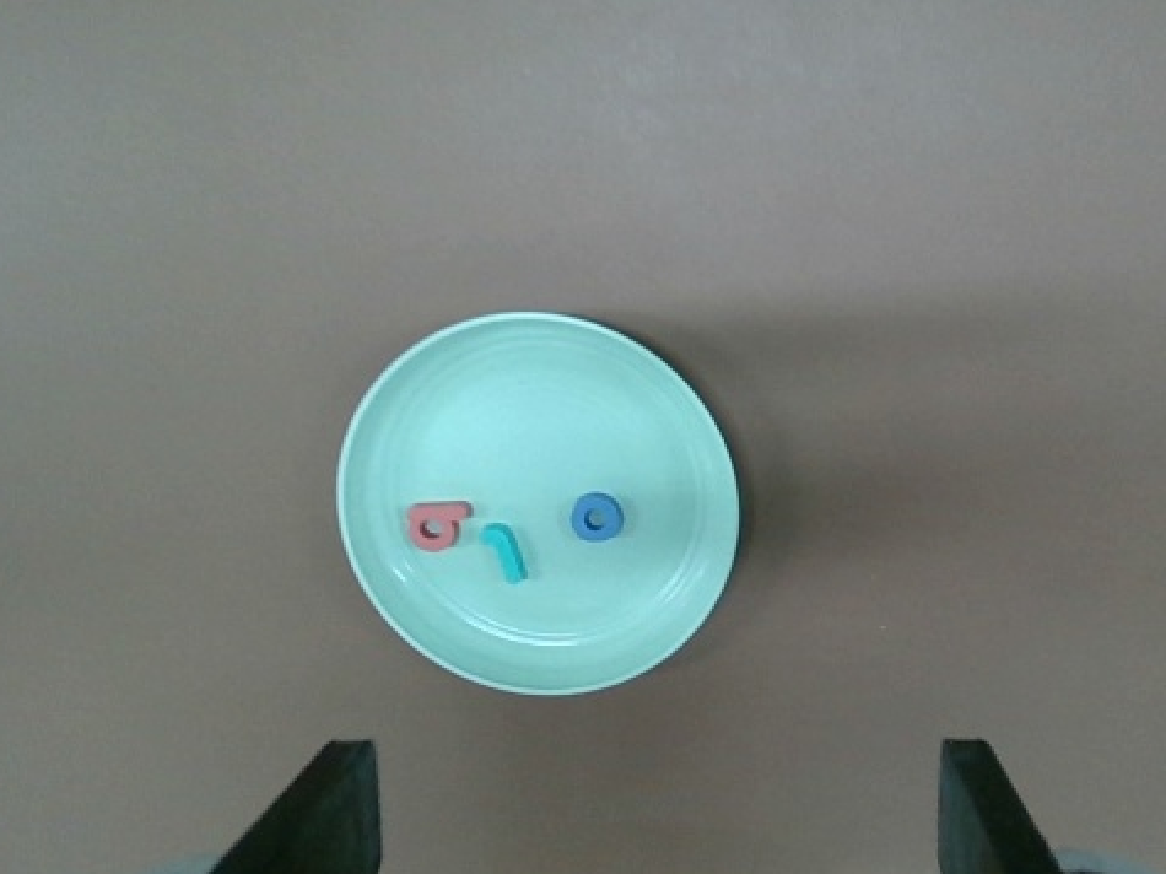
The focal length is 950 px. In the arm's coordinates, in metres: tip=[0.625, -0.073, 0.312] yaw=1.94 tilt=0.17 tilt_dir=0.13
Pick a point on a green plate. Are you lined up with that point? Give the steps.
Green plate: at (543, 369)
Going straight down, the gripper lands at: (725, 367)
Error right in the image: about -0.090 m
Error up in the image: about 0.001 m
Image right, in the arm's axes = (cos(yaw), sin(yaw)) = (cos(1.94), sin(1.94)) = (-0.361, 0.933)
Image up, in the arm's axes = (-sin(yaw), cos(yaw)) = (-0.933, -0.361)
Move = error right * image right + error up * image up = -0.090 * (-0.361, 0.933) + 0.001 * (-0.933, -0.361) = (0.032, -0.084) m
Target = tip + move = (0.625, -0.073) + (0.032, -0.084) = (0.657, -0.157) m
Length of the move = sqrt(0.032^2 + (-0.084)^2) = 0.090 m
Lined up (within 0.02 m)? 0.090 >= 0.02, so no
